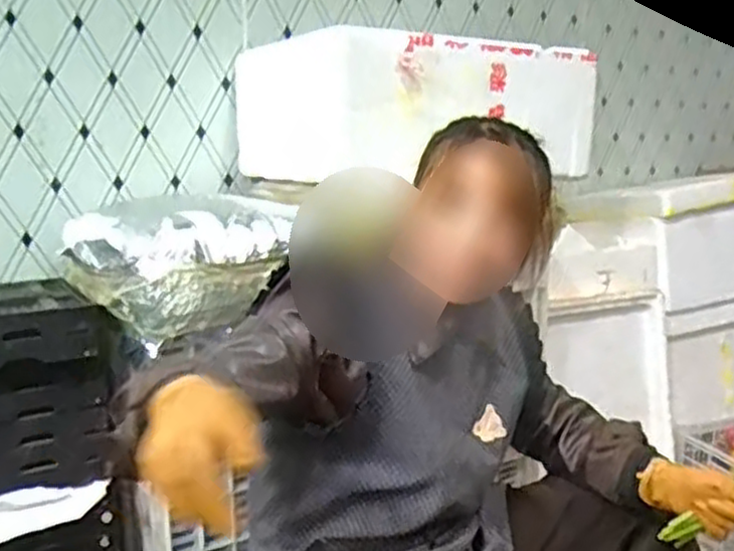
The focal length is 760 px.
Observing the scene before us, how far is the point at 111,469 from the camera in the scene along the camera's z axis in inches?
45.08

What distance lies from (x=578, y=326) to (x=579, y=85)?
21.79 inches

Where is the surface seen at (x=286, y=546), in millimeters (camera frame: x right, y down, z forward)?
(-97, 326, 919)

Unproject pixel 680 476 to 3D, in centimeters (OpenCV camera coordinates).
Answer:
(37.9, 24.3, 92.6)

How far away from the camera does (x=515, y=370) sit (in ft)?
3.54

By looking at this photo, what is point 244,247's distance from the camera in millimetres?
1167

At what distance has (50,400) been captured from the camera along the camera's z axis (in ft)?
3.60

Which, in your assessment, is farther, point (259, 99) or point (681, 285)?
point (681, 285)

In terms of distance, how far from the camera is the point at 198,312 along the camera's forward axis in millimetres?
1136

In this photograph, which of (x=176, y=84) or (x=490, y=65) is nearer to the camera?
(x=490, y=65)

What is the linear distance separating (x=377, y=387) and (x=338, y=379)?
0.05 meters

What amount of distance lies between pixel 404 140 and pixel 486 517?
2.207 feet

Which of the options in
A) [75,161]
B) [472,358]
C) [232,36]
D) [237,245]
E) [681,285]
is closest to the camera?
[472,358]

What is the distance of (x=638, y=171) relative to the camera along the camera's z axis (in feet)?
8.04

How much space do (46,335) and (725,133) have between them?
240.3 cm

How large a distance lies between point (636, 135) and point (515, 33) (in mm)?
568

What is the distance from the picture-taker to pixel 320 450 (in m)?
0.90

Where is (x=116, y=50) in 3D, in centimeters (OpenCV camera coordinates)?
(-54.4, -48.7, 165.7)

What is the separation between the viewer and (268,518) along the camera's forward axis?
0.99 meters

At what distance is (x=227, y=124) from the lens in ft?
5.73

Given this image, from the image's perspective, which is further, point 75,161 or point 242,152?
point 242,152

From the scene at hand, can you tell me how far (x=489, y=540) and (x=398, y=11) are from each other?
1.39 m

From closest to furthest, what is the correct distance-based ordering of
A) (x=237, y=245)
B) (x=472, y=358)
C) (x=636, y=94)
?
(x=472, y=358)
(x=237, y=245)
(x=636, y=94)
